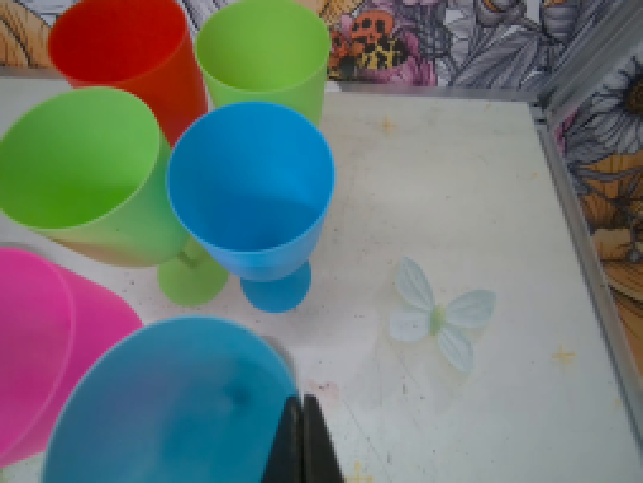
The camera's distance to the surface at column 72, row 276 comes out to 11cm.
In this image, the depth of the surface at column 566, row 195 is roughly 38cm.
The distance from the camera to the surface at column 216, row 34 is 18cm.
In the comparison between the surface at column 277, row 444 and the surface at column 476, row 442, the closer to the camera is the surface at column 277, row 444.
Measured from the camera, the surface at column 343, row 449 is 23cm away.
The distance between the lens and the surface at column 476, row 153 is 37cm.
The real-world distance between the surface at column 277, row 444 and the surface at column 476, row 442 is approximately 26cm.
